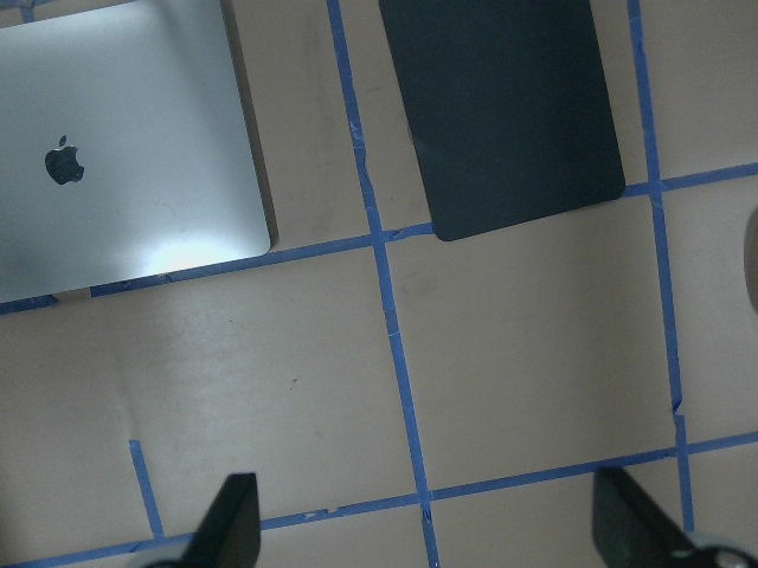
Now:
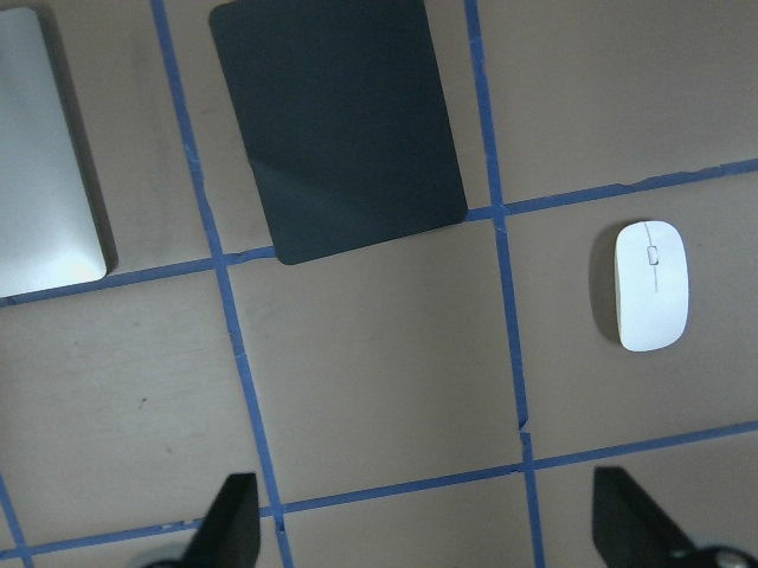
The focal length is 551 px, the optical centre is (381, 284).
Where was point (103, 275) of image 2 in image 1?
[265, 251]
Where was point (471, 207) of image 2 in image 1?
[629, 183]
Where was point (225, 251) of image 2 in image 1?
[384, 228]
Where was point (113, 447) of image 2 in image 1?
[260, 430]
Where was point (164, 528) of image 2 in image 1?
[307, 517]
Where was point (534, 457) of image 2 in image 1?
[688, 441]
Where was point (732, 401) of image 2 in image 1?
out of view
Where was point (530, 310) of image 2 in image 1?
[685, 287]
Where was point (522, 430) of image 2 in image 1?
[676, 412]
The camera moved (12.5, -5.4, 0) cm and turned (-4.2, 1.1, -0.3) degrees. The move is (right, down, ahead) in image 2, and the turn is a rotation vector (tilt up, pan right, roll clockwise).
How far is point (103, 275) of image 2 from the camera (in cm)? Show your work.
Same point in image 1: (265, 251)
Lens distortion: small
Corrected for the turn = (265, 251) rotated by (4.2, -1.1, 0.3) degrees = (253, 209)
Parallax in x = 253 - 103 = 150 px
Pixels from centre = 253 - 381 = -128 px
Depth = (focal length · move right - pixels from centre · move ahead) / parallax = (551 · 12.5 - (-128) · 0) / 150 = (6887.5 - 0) / 150 = 6887.5 / 150 = 45.9 cm
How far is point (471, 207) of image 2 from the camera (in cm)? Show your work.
Same point in image 1: (629, 183)
Lens distortion: small
Corrected for the turn = (629, 183) rotated by (4.2, -1.1, 0.3) degrees = (621, 143)
Parallax in x = 621 - 471 = 150 px
Pixels from centre = 621 - 381 = 240 px
Depth = (focal length · move right - pixels from centre · move ahead) / parallax = (551 · 12.5 - 240 · 0) / 150 = (6887.5 - 0) / 150 = 6887.5 / 150 = 45.9 cm
